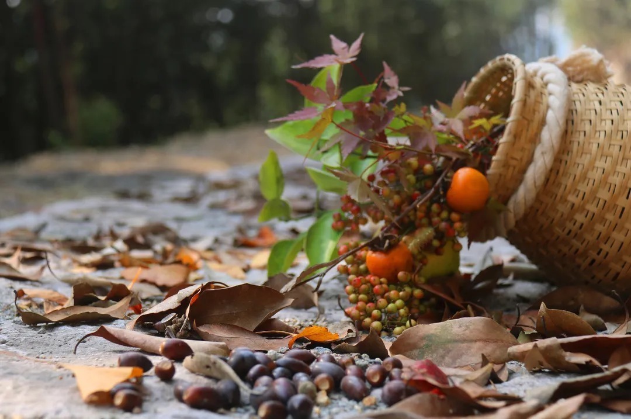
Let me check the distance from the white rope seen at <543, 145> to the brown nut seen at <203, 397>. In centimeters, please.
25.3 centimeters
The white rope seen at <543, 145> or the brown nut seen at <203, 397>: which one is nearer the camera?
the brown nut
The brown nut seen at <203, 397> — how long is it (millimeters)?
18 millimeters
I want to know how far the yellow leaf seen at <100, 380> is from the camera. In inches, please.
17.3 inches
